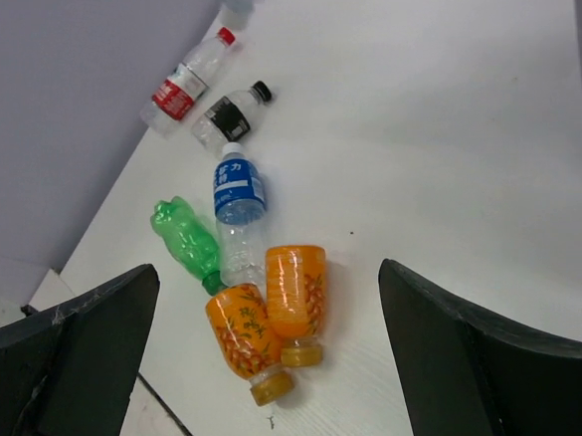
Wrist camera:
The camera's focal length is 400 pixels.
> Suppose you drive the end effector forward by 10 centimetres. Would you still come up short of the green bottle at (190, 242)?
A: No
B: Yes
B
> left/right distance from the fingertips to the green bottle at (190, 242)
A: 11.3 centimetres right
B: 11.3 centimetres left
B
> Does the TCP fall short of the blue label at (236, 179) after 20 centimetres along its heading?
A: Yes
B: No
A
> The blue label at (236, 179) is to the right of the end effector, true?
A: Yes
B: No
B
